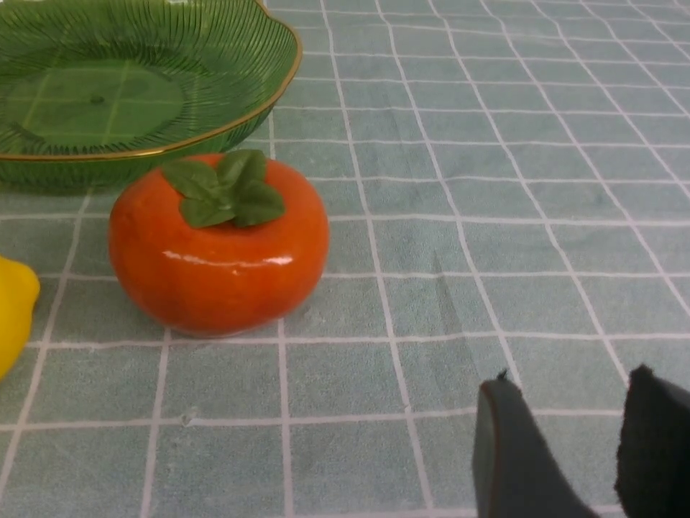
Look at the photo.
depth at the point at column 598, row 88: 476 millimetres
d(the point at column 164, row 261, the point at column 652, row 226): 264 millimetres
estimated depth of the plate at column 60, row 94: 406 millimetres
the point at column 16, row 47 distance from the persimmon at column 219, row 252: 299 millimetres
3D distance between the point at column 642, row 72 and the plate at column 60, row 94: 412 millimetres
